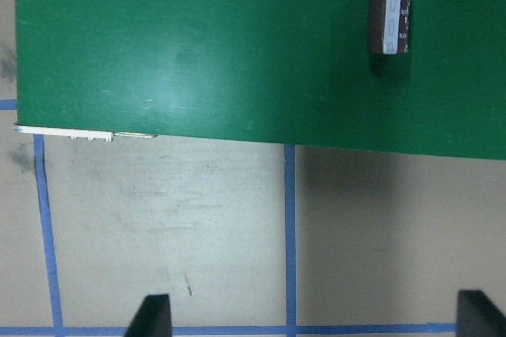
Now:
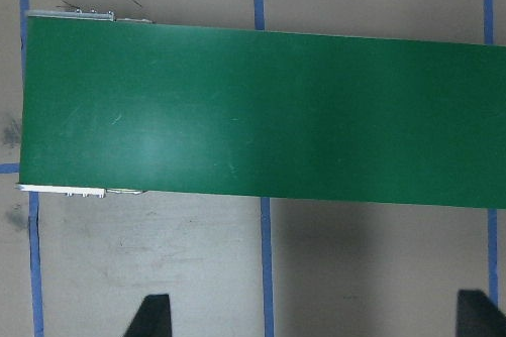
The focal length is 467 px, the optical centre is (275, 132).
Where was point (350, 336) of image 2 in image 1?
[377, 288]
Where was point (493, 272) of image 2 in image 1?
out of view
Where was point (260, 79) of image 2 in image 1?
[287, 7]
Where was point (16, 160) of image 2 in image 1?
[15, 97]
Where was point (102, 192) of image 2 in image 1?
[109, 136]
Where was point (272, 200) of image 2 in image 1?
[296, 146]
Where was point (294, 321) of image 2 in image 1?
[317, 271]
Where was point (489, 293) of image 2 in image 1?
out of view
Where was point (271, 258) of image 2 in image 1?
[294, 207]
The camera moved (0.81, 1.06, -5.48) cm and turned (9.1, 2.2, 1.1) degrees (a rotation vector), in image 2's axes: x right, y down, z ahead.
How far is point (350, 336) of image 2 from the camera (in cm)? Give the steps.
In image 1: (377, 288)
Lens distortion: small
With the camera's turn undone = (377, 288) rotated by (-9.1, -2.2, -1.1) degrees = (369, 372)
Shift in y = 372 - 336 = 36 px
Pixels from centre = 372 - 132 = 240 px
Depth = (focal length * move down - pixels from centre * move ahead) / shift = (467 * 1.06 - 240 * (-5.48)) / 36 = (495.02 - (-1315.2)) / 36 = 1810.22 / 36 = 50.3 cm
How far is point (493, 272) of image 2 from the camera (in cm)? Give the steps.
In image 1: out of view, so can't triangulate
Estimated depth ≈ 50.2 cm
